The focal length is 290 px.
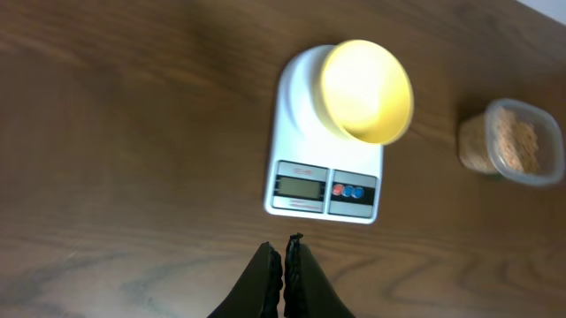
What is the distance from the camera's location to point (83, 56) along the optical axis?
0.29 meters

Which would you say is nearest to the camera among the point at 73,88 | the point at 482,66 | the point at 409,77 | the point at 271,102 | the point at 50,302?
the point at 50,302

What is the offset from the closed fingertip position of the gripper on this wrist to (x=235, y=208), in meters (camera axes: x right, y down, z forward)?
(-0.055, 0.022, 0.230)

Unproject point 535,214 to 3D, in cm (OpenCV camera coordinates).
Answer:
(46.1, 10.1, 52.3)

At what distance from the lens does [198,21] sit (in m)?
0.34

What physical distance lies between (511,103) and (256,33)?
388mm

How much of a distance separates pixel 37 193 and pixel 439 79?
0.56 meters

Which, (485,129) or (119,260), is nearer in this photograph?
(119,260)

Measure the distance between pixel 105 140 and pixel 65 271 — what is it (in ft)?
0.42

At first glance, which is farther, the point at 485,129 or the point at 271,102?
the point at 485,129

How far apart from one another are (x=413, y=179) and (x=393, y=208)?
5.8 cm

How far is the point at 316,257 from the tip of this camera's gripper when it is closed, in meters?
0.28

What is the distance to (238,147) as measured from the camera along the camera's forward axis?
337 mm

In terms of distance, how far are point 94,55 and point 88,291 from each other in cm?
23.4

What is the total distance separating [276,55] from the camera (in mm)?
373

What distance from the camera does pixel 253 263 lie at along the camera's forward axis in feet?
0.25

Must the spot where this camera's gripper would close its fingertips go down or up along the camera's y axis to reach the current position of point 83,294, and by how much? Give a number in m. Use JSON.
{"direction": "down", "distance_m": 0.092}

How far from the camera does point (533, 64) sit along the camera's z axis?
1.958 feet

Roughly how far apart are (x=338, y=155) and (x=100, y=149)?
0.856ft

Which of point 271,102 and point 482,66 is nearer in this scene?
point 271,102

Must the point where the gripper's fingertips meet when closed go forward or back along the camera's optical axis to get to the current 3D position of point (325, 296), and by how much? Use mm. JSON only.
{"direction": "back", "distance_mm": 33}

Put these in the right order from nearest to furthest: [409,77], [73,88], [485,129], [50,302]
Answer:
[50,302]
[73,88]
[485,129]
[409,77]

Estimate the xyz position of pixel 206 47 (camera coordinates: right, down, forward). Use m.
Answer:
(-0.094, -0.133, 0.340)

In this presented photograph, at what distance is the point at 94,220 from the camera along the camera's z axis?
274mm

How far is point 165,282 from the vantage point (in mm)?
289

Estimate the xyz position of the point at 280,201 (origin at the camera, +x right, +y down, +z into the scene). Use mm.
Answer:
(-5, 48, 329)

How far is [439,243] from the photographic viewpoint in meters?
0.43
